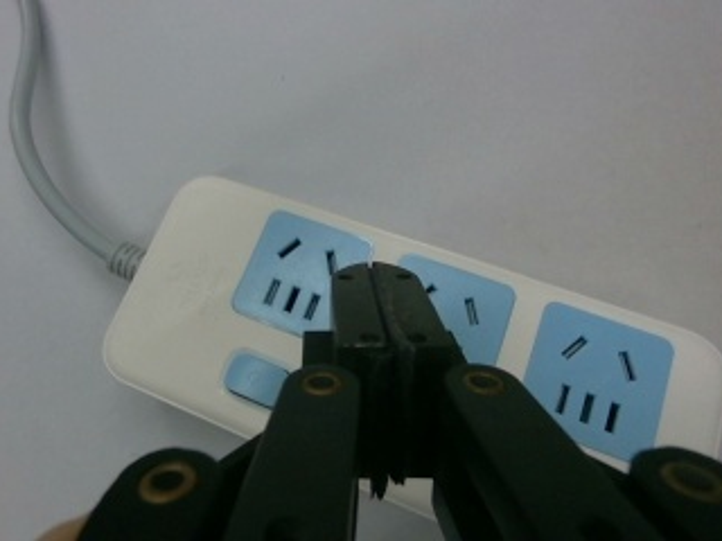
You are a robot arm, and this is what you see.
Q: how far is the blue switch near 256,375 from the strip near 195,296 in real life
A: 3.1 centimetres
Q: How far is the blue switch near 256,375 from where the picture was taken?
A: 13.6 centimetres
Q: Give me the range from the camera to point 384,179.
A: 18.6 centimetres
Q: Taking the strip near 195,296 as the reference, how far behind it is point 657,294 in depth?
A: 2.5 centimetres
